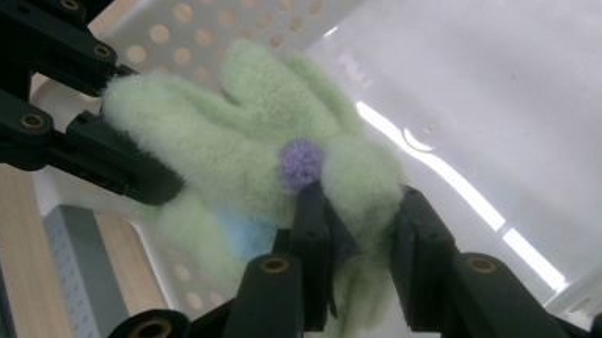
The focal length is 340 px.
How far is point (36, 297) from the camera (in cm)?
23.1
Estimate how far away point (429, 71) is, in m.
0.190
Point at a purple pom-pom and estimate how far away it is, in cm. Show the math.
Pixel: (302, 162)
Opposite edges: (283, 181), (317, 146)
Size in pixels = sqrt((317 - 283)**2 + (181 - 146)**2) = 49 px
Actual size ~ 1.3 cm
Distance = focal length * actual size / size in pixels = 340 * 1.3 / 49 = 9.0 cm
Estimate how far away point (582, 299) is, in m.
0.138
